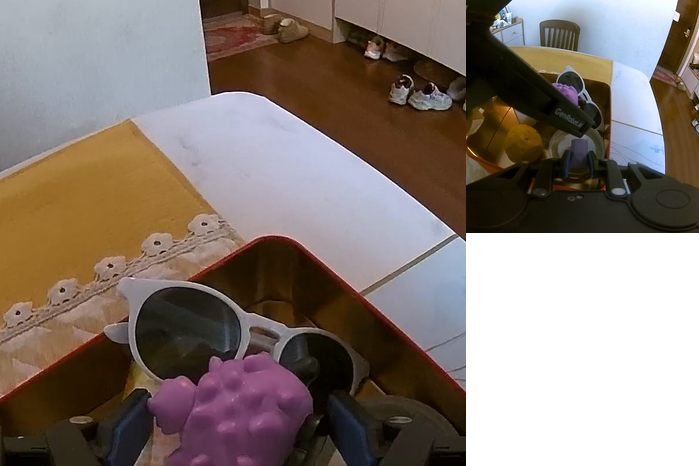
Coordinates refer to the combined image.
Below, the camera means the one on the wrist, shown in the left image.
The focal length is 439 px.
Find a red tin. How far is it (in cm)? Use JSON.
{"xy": [386, 328], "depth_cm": 17.3}
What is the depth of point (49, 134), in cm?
98.4
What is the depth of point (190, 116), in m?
0.384
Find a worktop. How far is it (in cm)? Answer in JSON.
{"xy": [303, 178], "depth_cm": 32.4}
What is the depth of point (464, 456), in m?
0.083
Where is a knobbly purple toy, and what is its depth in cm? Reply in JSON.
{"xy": [238, 432], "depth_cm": 12.4}
